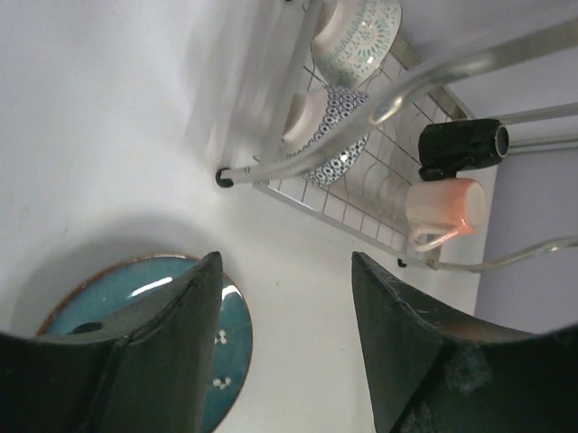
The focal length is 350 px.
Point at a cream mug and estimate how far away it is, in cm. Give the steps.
Location: (446, 207)
Endpoints: (407, 219), (485, 208)
Size in pixels = sqrt((485 - 407)^2 + (219 - 208)^2) = 79 px
Physical size: about 11.3 cm
Distance from the camera = focal length * physical size / size in pixels = 350 * 11.3 / 79 = 50.1 cm
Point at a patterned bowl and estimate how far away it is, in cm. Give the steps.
Location: (352, 42)
Endpoints: (312, 44), (392, 44)
Size in pixels = 392 - 312 = 80 px
Physical size: about 8.6 cm
Distance from the camera = focal length * physical size / size in pixels = 350 * 8.6 / 80 = 37.6 cm
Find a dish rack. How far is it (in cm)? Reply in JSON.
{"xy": [410, 99], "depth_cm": 23.6}
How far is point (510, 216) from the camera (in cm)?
88.9
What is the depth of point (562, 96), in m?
0.690
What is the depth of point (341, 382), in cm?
54.8
